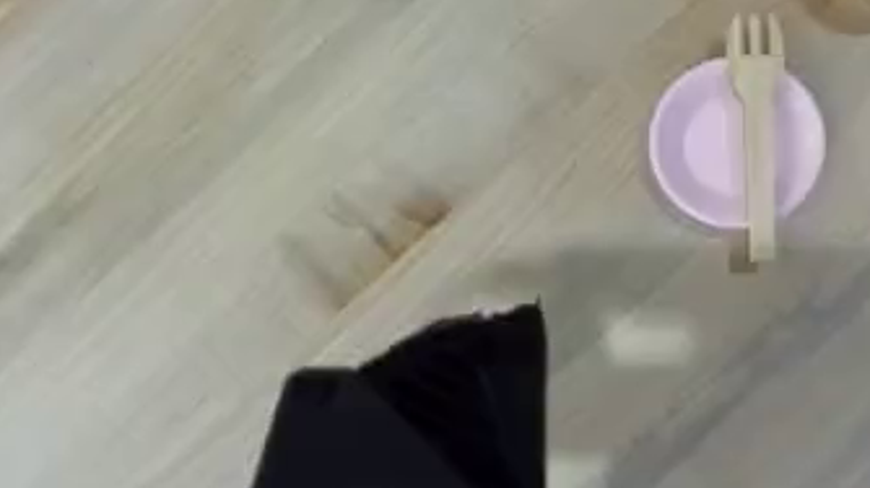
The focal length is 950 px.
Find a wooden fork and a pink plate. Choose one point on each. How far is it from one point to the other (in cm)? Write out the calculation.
Wooden fork: pixel (754, 133), depth: about 43.0 cm
Pink plate: pixel (705, 149), depth: about 43.9 cm
Gap in the image plane: about 2.2 cm
Depth gap = 43.9 - 43.0 = 0.9 cm
Total distance = sqrt(gap in the image plane^2 + depth gap^2) = sqrt(2.2^2 + 0.9^2) = 2.4 cm
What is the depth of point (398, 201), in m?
0.453
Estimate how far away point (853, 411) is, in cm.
42.9
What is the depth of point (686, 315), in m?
0.438
